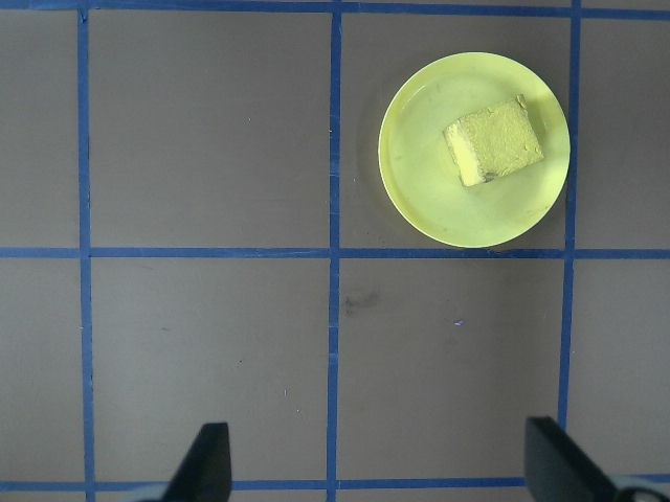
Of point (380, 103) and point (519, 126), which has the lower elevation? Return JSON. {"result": "point (380, 103)"}
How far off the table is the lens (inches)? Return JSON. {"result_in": 18.8}
